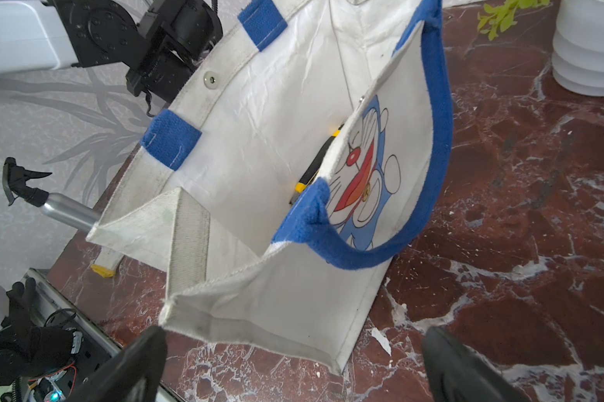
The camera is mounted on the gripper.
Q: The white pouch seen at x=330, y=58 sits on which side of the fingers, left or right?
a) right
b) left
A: a
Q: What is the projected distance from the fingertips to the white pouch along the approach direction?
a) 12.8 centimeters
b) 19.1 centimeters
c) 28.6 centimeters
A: c
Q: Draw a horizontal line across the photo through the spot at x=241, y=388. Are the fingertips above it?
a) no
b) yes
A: b
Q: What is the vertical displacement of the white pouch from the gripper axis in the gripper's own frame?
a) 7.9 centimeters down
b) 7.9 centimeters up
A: b
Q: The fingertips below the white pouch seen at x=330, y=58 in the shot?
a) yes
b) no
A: a
